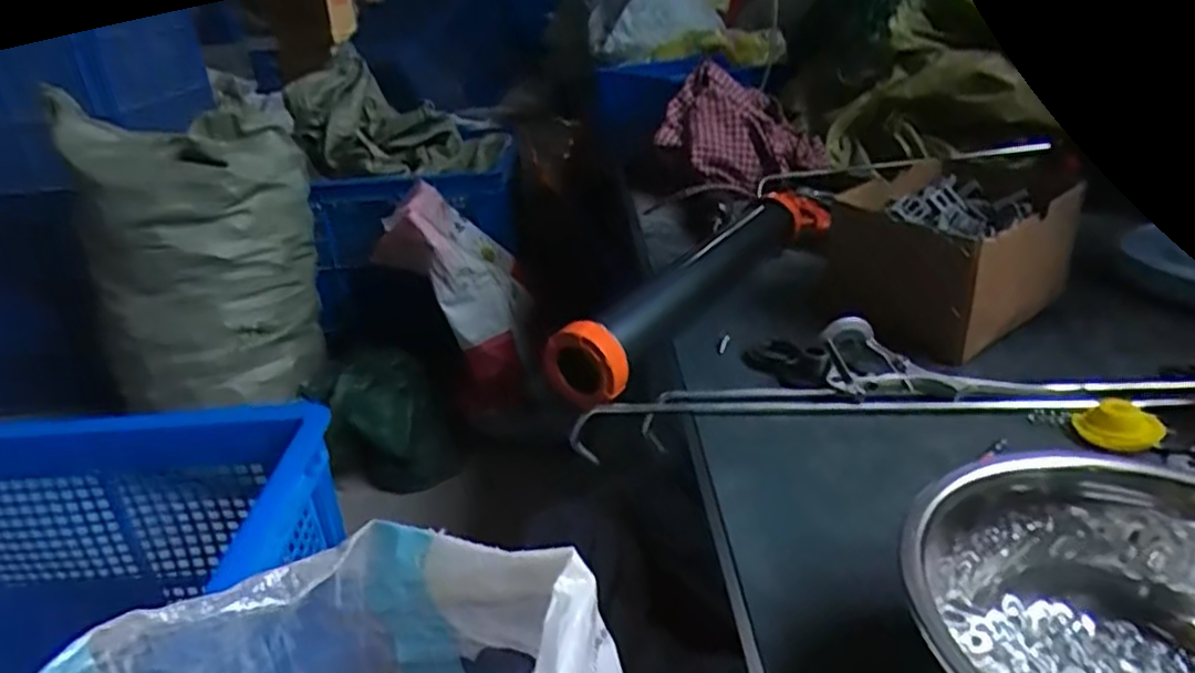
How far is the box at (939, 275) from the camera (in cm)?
63.5
